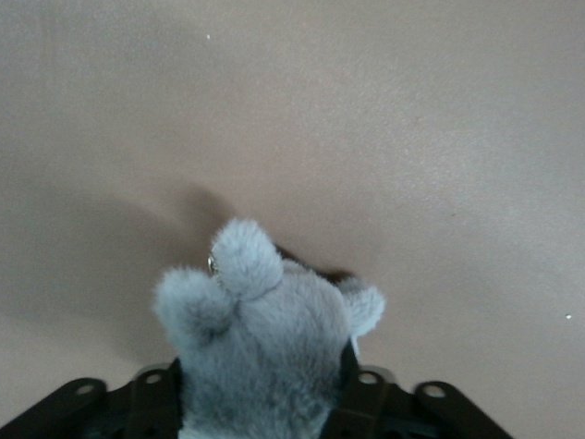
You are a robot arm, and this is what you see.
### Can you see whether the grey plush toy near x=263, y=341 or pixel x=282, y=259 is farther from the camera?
pixel x=282, y=259

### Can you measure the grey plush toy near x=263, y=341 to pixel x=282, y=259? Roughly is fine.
about 5 cm

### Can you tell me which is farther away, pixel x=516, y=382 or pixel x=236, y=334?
pixel x=516, y=382

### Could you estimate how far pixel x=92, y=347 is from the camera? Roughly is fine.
about 16 cm

